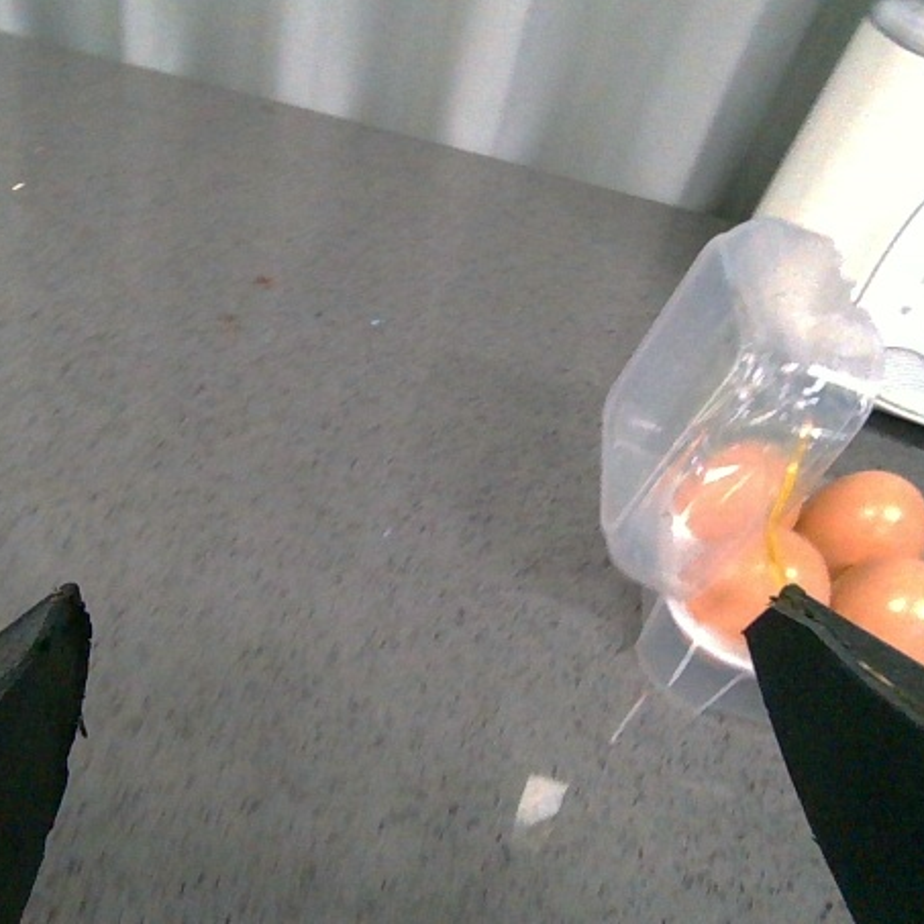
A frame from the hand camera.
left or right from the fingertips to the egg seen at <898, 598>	Right
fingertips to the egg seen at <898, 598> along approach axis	0.11 m
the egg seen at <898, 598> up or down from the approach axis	Down
